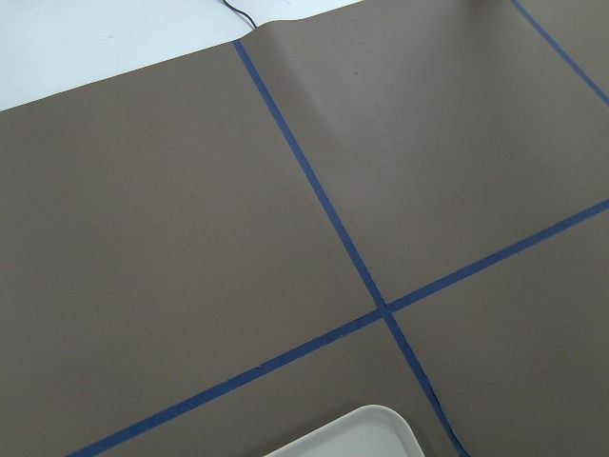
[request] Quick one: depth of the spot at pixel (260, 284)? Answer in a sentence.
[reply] Looking through the camera, the spot at pixel (260, 284) is about 44 cm away.
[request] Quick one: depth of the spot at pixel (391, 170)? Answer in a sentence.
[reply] Looking through the camera, the spot at pixel (391, 170) is about 51 cm away.
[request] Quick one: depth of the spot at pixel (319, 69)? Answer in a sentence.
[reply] Looking through the camera, the spot at pixel (319, 69) is about 57 cm away.
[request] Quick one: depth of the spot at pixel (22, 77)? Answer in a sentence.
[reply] Looking through the camera, the spot at pixel (22, 77) is about 67 cm away.
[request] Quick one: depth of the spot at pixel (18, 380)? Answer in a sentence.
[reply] Looking through the camera, the spot at pixel (18, 380) is about 40 cm away.
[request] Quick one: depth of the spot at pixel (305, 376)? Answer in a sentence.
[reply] Looking through the camera, the spot at pixel (305, 376) is about 41 cm away.
